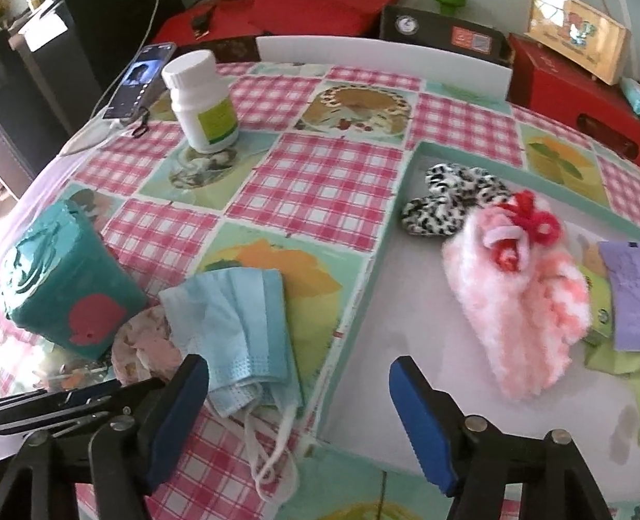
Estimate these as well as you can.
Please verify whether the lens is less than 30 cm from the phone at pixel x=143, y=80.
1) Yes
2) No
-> 2) No
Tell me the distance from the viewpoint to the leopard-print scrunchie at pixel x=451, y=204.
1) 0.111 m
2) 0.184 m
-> 2) 0.184 m
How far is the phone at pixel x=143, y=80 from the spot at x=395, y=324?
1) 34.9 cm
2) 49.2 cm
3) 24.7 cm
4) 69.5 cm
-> 2) 49.2 cm
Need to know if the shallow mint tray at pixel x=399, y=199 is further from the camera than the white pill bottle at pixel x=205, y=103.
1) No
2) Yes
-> 1) No
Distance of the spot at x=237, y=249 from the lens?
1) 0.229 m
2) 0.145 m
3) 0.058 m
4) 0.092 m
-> 1) 0.229 m
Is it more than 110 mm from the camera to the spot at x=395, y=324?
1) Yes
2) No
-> 1) Yes
